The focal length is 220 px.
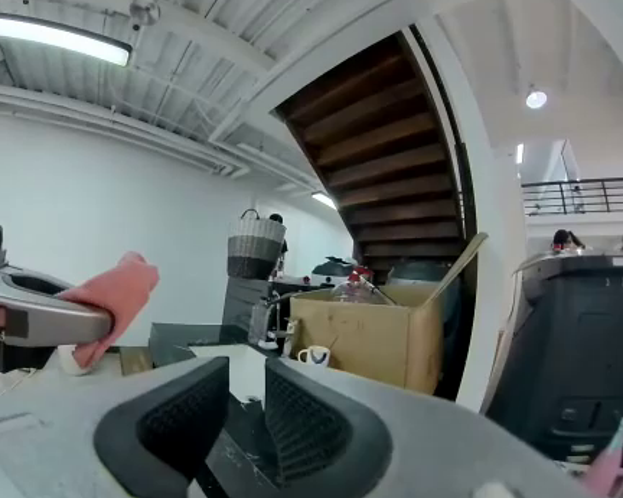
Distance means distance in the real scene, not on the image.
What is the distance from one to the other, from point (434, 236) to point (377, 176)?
0.887 meters

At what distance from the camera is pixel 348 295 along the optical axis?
1.165m

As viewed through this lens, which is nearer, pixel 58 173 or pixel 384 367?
pixel 384 367

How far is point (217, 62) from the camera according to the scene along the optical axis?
1.437 metres

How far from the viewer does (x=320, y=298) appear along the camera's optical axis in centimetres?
116.8

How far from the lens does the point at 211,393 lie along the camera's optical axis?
7.3 cm

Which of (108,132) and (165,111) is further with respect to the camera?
(165,111)

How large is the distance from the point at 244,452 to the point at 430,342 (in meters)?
0.665

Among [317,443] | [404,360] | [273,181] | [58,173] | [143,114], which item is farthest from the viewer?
[273,181]

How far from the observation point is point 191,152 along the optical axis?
221.5cm

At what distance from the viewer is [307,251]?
408.6 centimetres

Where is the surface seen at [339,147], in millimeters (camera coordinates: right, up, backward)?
(310, 999, -2129)

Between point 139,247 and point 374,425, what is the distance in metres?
2.687

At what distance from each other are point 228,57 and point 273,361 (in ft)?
6.392

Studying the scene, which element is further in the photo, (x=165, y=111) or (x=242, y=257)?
(x=165, y=111)

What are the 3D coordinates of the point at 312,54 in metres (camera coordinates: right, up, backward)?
(0.086, 1.325, -1.240)

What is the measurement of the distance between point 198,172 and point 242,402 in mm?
2869

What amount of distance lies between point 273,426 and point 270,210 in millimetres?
3550

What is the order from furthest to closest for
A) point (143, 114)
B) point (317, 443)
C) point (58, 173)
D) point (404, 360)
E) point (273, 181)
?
1. point (273, 181)
2. point (143, 114)
3. point (58, 173)
4. point (404, 360)
5. point (317, 443)

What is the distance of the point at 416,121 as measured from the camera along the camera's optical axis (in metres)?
1.632

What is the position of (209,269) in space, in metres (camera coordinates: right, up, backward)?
(-1.313, -0.267, -2.616)

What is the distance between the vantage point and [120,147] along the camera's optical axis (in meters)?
1.750

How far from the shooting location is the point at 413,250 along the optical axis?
2641 mm
